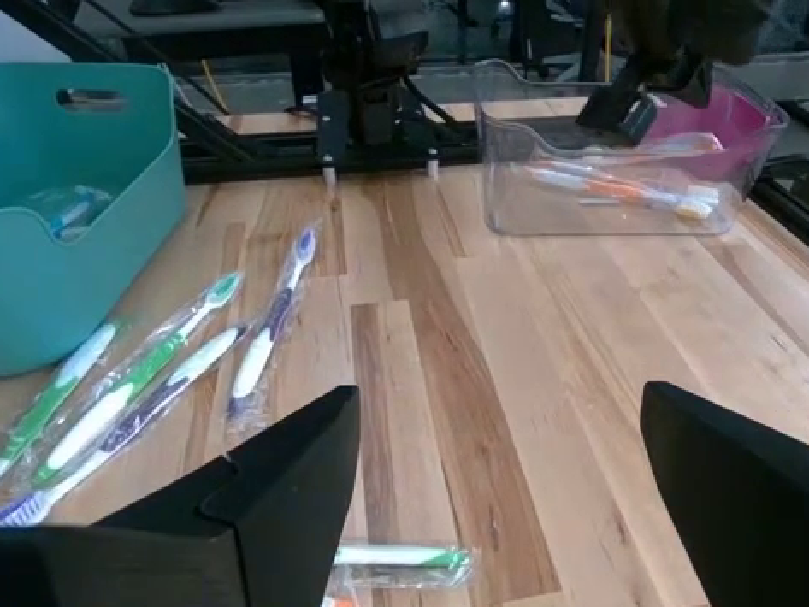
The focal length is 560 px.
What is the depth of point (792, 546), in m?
0.066
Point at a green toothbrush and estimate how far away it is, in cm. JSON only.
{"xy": [100, 418], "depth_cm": 31.9}
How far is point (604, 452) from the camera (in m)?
0.320
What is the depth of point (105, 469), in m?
0.301
